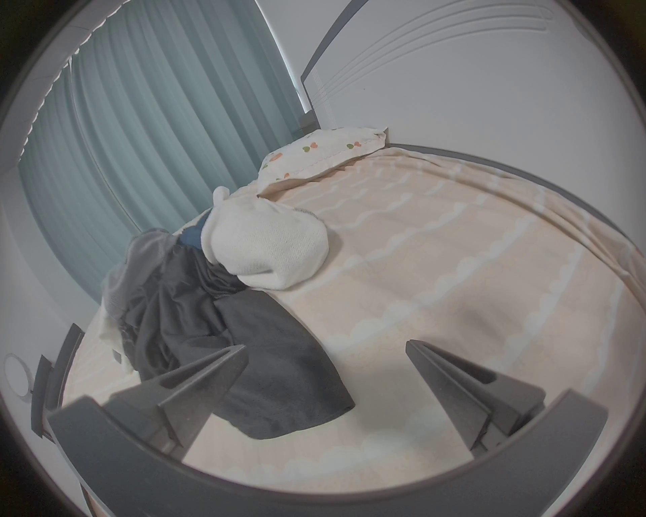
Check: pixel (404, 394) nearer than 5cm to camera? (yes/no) no
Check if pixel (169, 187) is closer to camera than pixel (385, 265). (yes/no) no
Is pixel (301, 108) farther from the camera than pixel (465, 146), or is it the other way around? pixel (301, 108)
